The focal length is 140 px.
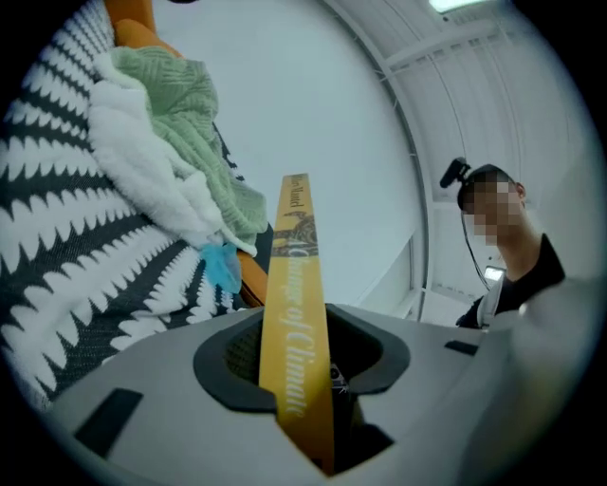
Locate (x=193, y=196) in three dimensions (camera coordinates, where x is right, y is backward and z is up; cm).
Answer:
(-19.6, -21.7, 7.8)

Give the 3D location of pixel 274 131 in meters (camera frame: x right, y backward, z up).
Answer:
(-0.146, -0.652, 0.580)

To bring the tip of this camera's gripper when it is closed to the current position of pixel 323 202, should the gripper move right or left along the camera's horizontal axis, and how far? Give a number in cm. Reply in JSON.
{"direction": "right", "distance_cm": 12.8}

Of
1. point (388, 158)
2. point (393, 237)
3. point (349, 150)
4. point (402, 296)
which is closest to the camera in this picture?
point (349, 150)

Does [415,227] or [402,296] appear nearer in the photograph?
[415,227]

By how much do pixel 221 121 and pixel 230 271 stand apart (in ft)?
2.284

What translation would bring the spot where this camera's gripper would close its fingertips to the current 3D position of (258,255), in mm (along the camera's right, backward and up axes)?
(-174, -422, -7)

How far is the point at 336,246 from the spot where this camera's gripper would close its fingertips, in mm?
888

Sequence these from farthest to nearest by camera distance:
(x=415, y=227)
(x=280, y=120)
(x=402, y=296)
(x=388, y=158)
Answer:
(x=402, y=296) → (x=415, y=227) → (x=388, y=158) → (x=280, y=120)

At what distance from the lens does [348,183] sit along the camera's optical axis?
952 mm

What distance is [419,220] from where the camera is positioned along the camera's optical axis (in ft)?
5.624

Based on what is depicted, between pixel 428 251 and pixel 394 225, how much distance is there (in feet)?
4.413

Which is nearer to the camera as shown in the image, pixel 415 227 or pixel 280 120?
pixel 280 120

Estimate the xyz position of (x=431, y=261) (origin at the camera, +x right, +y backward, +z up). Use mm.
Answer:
(2177, -1925, -362)

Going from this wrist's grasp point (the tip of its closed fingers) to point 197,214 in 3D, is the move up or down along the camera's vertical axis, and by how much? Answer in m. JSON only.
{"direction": "up", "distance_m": 0.102}

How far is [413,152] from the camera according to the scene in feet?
4.490

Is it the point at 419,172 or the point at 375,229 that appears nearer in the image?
the point at 375,229

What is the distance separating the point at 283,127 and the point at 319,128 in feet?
0.846

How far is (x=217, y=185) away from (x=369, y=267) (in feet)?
4.184

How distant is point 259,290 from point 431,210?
226.2 centimetres

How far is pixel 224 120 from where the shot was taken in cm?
51.5

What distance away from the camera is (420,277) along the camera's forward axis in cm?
222.0

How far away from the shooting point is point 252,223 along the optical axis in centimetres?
40.0

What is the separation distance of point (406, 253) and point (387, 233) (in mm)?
1159

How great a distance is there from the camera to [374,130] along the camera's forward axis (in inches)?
40.73

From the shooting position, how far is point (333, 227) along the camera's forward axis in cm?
93.1

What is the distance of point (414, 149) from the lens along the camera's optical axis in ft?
4.350
